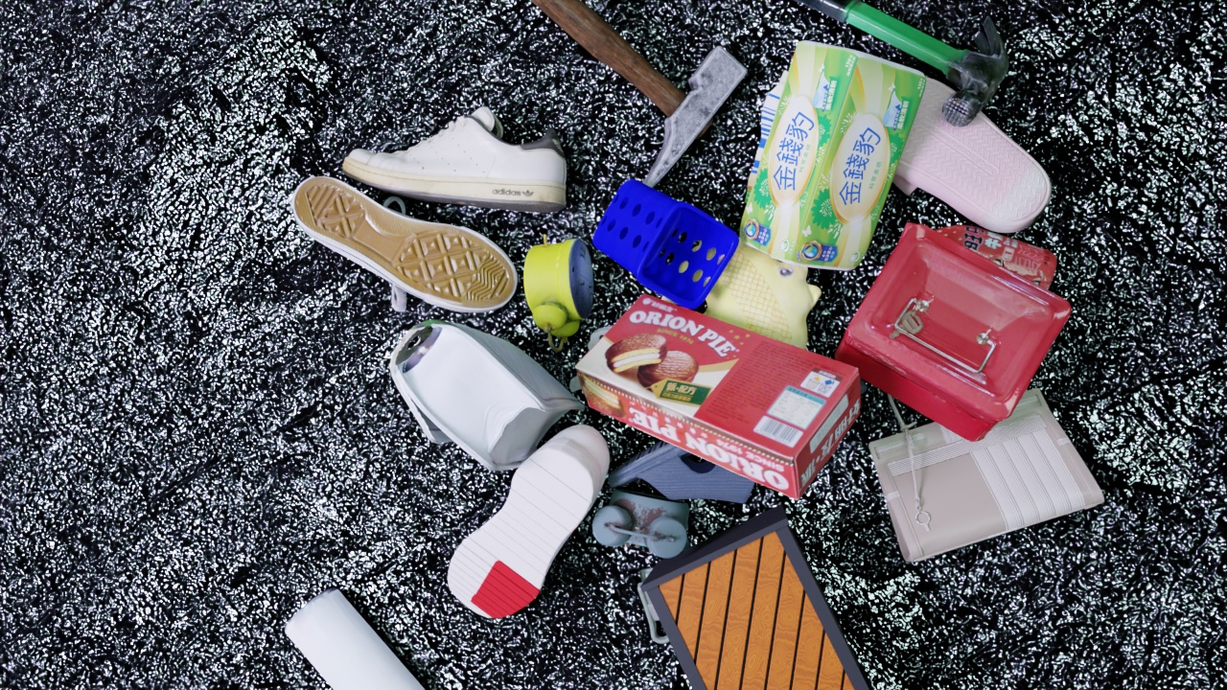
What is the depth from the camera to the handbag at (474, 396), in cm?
84.0
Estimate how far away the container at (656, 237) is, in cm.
85.4
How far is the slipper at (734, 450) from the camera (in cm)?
85.1
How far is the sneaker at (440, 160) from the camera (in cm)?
92.1
